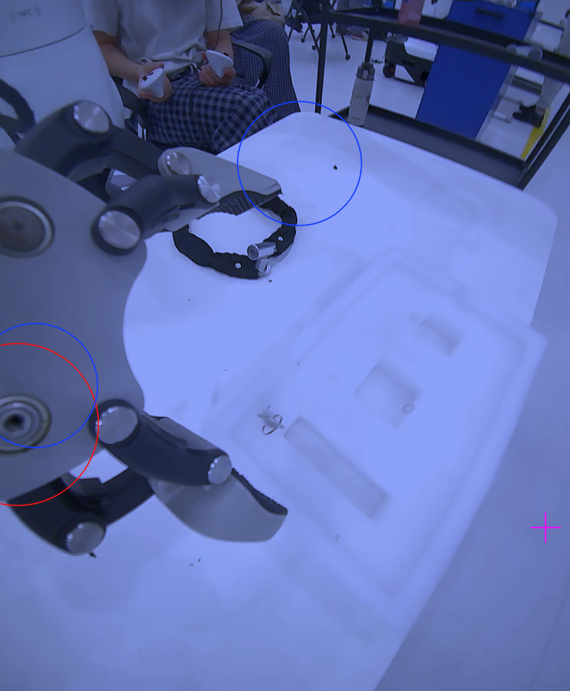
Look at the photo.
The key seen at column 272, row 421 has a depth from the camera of 0.223 metres.
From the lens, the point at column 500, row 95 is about 1.333 metres away.
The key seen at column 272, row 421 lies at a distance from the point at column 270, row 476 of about 0.044 metres.
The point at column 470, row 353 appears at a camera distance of 0.260 metres.
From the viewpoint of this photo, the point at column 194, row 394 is 0.269 metres away.
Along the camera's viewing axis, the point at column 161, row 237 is 0.382 metres out.
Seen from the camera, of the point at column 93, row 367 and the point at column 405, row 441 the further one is the point at column 405, row 441.
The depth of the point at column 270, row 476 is 0.201 metres.
